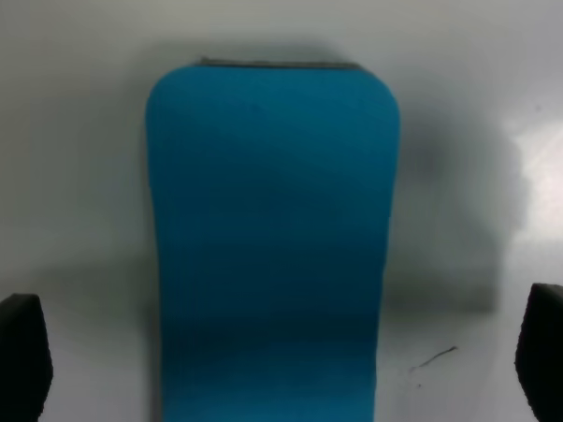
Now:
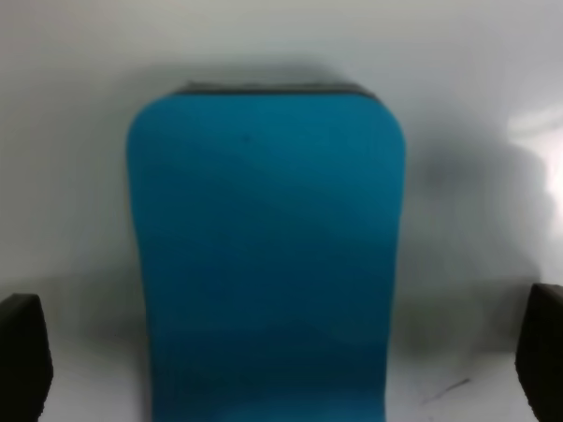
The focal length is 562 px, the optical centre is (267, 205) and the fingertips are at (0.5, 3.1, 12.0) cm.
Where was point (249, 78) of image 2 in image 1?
[257, 55]
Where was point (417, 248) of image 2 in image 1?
[405, 232]
